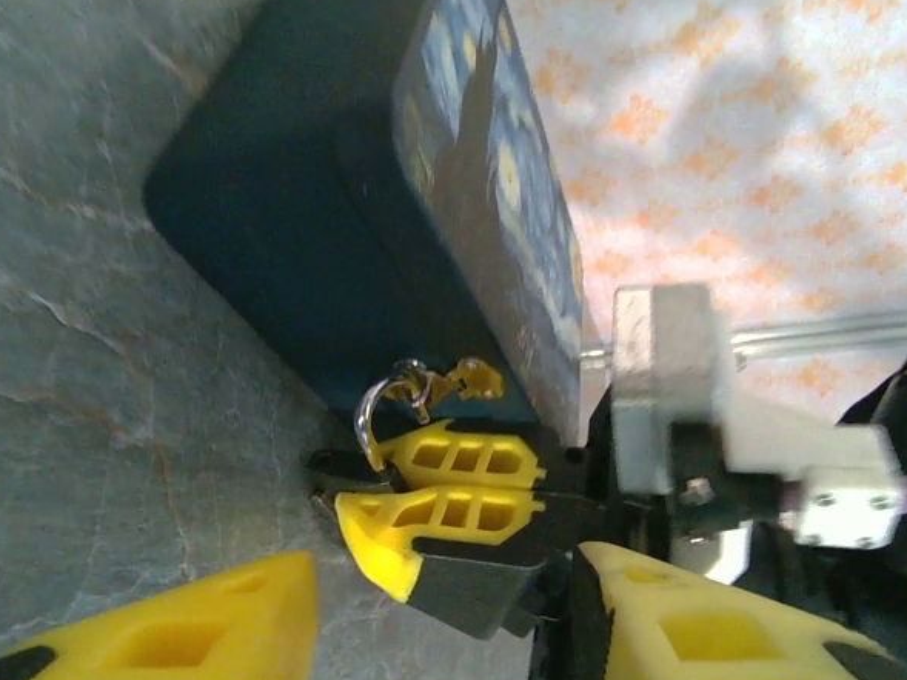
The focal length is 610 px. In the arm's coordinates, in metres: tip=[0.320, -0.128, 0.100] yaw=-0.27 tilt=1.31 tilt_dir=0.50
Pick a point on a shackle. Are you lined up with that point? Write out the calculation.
Shackle: pixel (364, 417)
Going straight down, the gripper lands at: (59, 568)
Offset right in the picture ≈ 0.060 m
Offset up in the picture ≈ 0.038 m
Picture right, in the arm's axes = (cos(yaw), sin(yaw)) = (cos(-0.27), sin(-0.27)) = (0.964, -0.267)
Picture up, in the arm's axes = (-sin(yaw), cos(yaw)) = (0.267, 0.964)
Move = offset right * picture right + offset up * picture up = 0.060 * (0.964, -0.267) + 0.038 * (0.267, 0.964) = (0.068, 0.021) m
New position = tip + move = (0.320, -0.128) + (0.068, 0.021) = (0.388, -0.107) m
Distance to move = sqrt(0.068^2 + 0.021^2) = 0.071 m
Lined up (within 0.02 m)? 0.071 >= 0.02, so no
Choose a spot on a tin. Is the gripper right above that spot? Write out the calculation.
Tin: pixel (313, 214)
Going straight down, the gripper lands at: (59, 568)
Offset right in the picture ≈ 0.013 m
Offset up in the picture ≈ 0.077 m
Picture right, in the arm's axes = (cos(yaw), sin(yaw)) = (cos(-0.27), sin(-0.27)) = (0.964, -0.267)
Picture up, in the arm's axes = (-sin(yaw), cos(yaw)) = (0.267, 0.964)
Move = offset right * picture right + offset up * picture up = 0.013 * (0.964, -0.267) + 0.077 * (0.267, 0.964) = (0.033, 0.071) m
New position = tip + move = (0.320, -0.128) + (0.033, 0.071) = (0.353, -0.057) m
Distance to move = sqrt(0.033^2 + 0.071^2) = 0.078 m
Lined up (within 0.02 m)? 0.078 >= 0.02, so no
